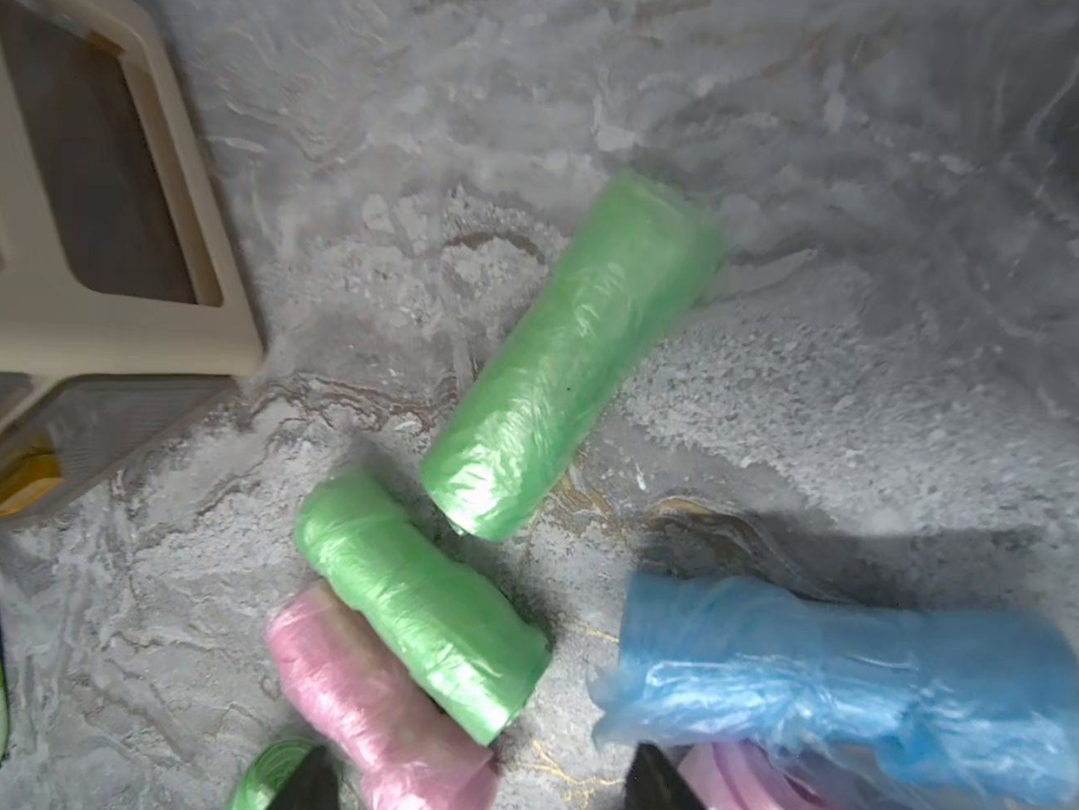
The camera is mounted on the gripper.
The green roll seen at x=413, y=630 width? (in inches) Width-wise, the green roll seen at x=413, y=630 comes in at 1.4 inches.
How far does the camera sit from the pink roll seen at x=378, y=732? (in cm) From where the picture was taken, the pink roll seen at x=378, y=732 is about 20.0 centimeters away.
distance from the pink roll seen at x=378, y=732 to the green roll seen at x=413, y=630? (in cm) Going straight from the pink roll seen at x=378, y=732 to the green roll seen at x=413, y=630 covers 4.3 centimeters.
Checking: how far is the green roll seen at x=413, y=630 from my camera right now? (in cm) The green roll seen at x=413, y=630 sits 18.7 centimeters from the camera.
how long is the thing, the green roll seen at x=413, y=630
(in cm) The overall length of the green roll seen at x=413, y=630 works out to 10.0 centimeters.
